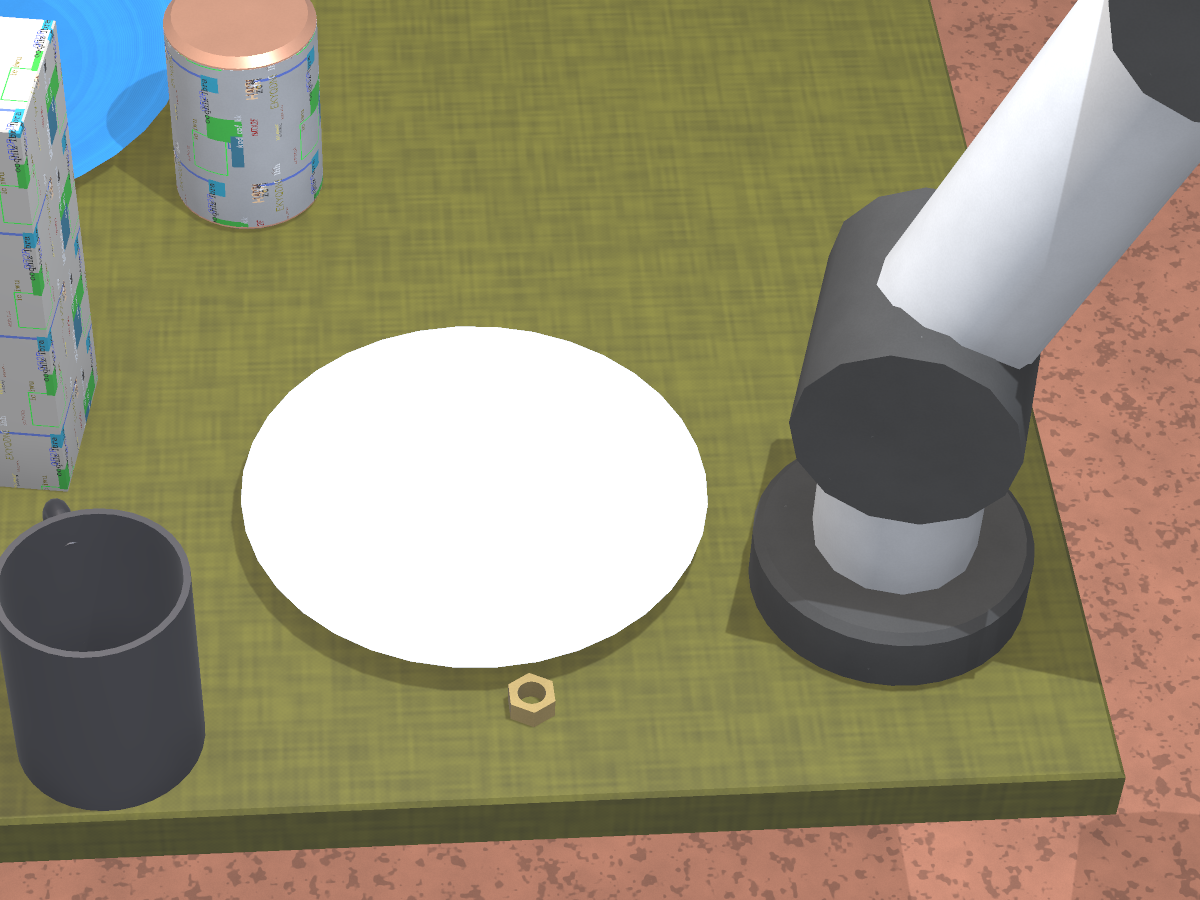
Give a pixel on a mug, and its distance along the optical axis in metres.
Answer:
[109,698], 1.203 metres

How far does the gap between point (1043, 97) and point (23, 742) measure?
493mm

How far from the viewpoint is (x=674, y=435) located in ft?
4.581

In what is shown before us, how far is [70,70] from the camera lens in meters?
1.581

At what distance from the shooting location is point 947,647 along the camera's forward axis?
1.298 metres

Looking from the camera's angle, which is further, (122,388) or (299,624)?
(122,388)

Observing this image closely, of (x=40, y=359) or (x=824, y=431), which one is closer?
(x=824, y=431)

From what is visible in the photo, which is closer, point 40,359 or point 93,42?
point 40,359

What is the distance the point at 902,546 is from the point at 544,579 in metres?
0.167

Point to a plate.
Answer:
(474, 497)

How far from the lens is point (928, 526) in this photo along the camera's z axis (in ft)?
4.193

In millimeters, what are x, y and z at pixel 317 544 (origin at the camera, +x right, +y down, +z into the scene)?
(-127, 42, 1348)

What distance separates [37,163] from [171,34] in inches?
7.82

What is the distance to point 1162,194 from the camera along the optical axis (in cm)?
113.4

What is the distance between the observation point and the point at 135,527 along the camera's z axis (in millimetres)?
1237

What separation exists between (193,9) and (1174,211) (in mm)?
1216

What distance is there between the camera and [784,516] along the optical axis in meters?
1.337

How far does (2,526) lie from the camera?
136.2 cm

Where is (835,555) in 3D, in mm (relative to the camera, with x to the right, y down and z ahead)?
(103, 46, 1309)
